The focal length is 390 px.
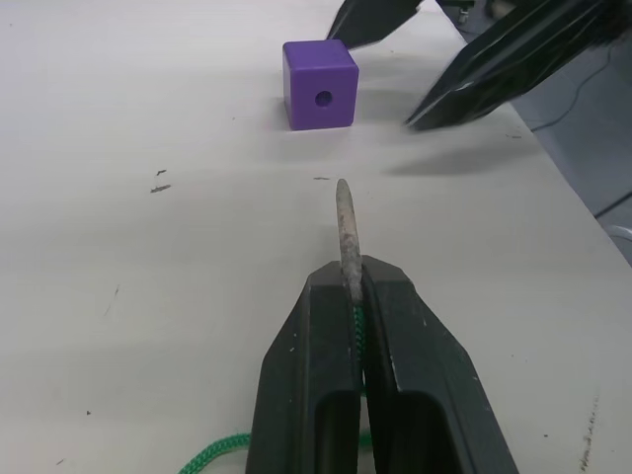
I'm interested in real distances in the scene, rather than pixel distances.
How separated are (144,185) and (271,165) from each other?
0.050 metres

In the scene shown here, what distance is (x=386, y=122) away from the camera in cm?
18.5

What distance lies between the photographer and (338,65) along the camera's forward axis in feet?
0.525

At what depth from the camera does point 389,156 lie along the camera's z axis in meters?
0.168

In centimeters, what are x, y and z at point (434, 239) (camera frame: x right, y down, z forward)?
(4.1, 0.1, 13.6)

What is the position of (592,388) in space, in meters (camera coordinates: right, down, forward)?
(0.074, 0.041, 0.103)

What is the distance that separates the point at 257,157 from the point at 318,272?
0.300 feet

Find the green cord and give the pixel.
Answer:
(216,452)

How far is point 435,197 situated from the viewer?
151 millimetres

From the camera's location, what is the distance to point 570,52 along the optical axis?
126 millimetres

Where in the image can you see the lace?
(344, 222)

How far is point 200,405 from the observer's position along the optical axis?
96 mm

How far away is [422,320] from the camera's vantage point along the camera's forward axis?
70 mm

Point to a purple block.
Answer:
[320,83]

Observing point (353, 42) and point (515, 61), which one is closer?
point (515, 61)

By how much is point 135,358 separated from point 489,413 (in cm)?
8.7

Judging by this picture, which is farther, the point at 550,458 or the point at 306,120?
the point at 306,120

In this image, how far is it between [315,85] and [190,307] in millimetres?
105

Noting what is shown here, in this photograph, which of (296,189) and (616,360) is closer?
(616,360)

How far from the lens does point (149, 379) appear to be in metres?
0.100
